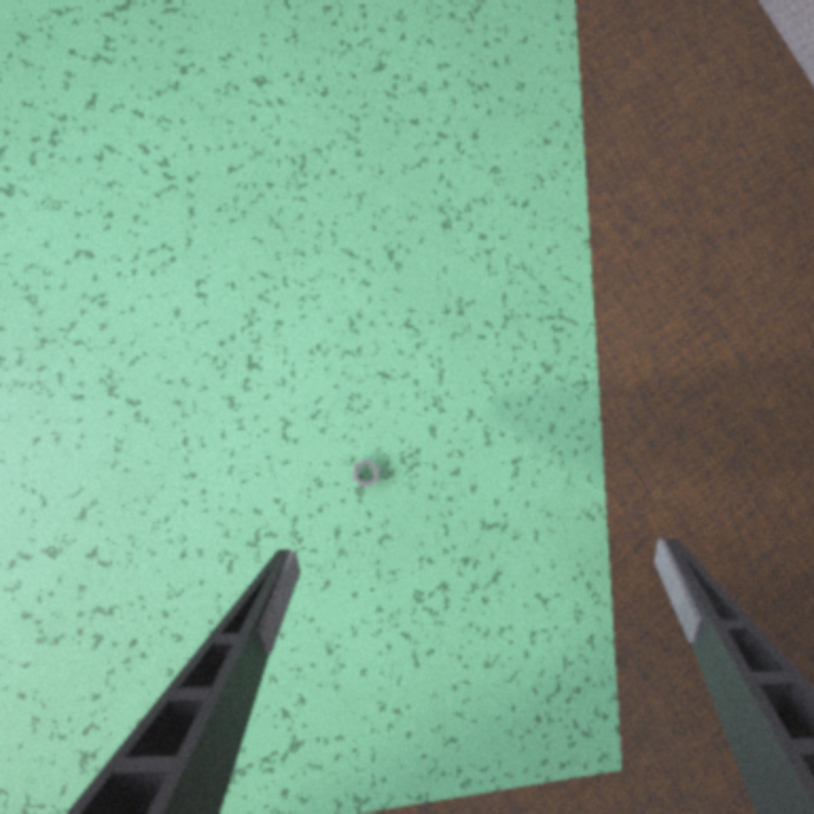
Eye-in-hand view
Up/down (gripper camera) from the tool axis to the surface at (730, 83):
Up
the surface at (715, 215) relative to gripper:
Right by 12.1 cm; up by 5.5 cm; forward by 17.2 cm
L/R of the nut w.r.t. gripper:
Left
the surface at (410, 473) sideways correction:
Left by 2.6 cm
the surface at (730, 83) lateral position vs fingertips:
Right by 13.4 cm
